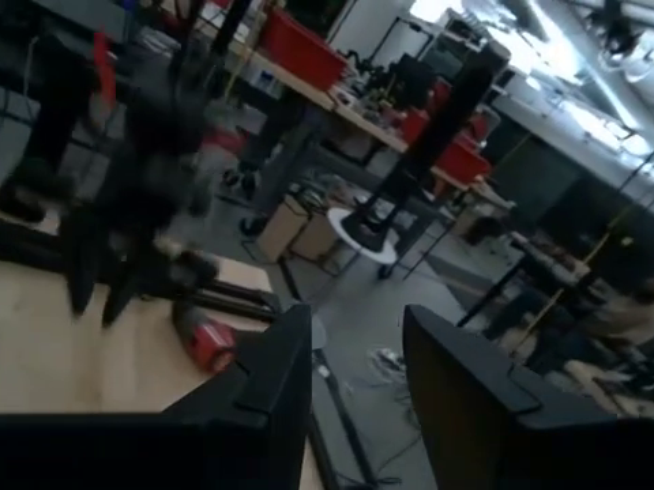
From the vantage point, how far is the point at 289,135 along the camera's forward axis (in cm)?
270.7

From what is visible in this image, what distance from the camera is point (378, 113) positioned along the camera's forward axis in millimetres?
2942

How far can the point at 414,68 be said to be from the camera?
157.33 inches

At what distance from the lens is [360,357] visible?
2523mm

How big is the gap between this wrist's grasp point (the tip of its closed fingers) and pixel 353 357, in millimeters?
2447

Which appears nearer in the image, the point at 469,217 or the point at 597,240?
the point at 597,240

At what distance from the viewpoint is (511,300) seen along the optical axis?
10.448 feet

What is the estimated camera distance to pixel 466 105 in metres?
1.794

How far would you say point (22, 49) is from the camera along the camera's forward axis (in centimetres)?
93.2

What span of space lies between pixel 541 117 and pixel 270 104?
3.405 m

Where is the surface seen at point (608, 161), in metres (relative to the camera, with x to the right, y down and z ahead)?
(2.773, -0.827, 4.418)

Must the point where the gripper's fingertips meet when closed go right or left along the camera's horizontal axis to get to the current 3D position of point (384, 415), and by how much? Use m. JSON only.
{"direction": "right", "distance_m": 0.281}

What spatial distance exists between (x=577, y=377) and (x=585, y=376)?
0.046 m

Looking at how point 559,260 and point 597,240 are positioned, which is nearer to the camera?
point 597,240

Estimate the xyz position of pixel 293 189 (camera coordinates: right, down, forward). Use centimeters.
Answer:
(-21.9, -35.8, 288.4)

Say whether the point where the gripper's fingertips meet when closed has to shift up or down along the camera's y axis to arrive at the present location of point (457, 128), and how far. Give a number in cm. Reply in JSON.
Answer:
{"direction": "up", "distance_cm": 49.8}

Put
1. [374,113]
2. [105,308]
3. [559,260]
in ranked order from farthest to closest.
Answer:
[374,113] > [559,260] > [105,308]

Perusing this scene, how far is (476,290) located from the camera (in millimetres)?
4621

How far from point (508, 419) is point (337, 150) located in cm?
297.6

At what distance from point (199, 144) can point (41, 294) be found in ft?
1.499

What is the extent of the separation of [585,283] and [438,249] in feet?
8.398

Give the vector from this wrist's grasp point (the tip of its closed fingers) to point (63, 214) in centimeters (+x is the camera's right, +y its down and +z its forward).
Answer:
(-22.3, -4.4, 24.5)

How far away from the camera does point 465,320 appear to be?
3.256 metres

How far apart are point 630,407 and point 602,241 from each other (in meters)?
0.833

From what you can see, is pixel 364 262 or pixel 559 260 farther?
pixel 364 262

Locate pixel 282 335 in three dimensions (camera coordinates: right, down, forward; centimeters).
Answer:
(-0.9, 1.7, 8.5)

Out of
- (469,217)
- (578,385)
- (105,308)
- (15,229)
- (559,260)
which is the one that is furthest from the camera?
(469,217)
